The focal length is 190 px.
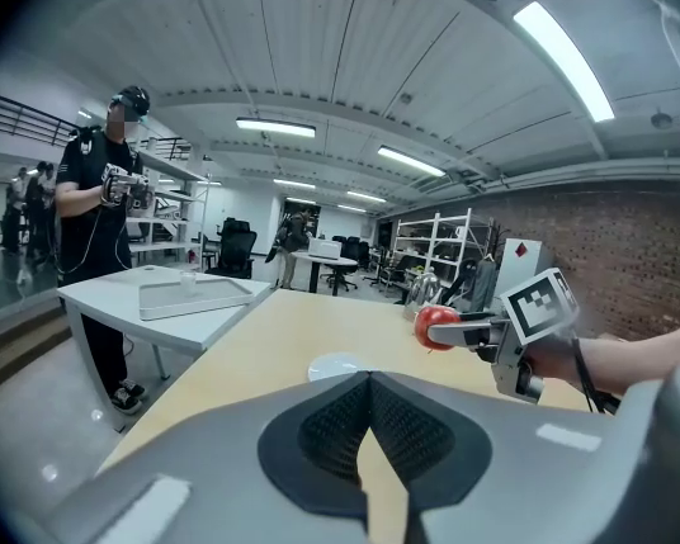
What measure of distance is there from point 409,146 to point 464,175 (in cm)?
130.9

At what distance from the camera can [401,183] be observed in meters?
4.28

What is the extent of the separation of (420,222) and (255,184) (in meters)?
4.91

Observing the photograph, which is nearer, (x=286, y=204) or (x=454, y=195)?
(x=454, y=195)

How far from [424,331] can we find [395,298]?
393.5cm

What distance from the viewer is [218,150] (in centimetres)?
369.6

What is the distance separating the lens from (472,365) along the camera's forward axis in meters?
0.44

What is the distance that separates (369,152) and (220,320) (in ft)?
12.97

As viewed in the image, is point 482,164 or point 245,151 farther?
point 245,151

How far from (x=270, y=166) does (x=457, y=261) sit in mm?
5211

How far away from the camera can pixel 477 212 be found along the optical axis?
3.19m

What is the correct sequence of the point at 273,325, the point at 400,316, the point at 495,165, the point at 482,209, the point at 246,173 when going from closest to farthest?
1. the point at 273,325
2. the point at 400,316
3. the point at 495,165
4. the point at 482,209
5. the point at 246,173

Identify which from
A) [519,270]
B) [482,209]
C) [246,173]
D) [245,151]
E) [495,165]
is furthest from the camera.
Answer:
[246,173]

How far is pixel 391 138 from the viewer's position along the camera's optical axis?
2.75m

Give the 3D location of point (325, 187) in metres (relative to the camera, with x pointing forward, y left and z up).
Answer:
(5.344, 0.456, 2.461)

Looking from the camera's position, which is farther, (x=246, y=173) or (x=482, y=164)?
(x=246, y=173)

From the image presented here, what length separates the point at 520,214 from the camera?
222.0cm

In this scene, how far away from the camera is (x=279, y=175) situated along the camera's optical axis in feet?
17.27

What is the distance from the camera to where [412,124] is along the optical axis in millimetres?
2226

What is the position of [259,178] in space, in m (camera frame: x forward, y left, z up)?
(5.257, 2.413, 2.755)

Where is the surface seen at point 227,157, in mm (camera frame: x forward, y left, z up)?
(4449, 3054, 3032)

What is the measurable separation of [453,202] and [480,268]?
2212 mm

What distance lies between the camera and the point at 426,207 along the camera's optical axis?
492.6 centimetres
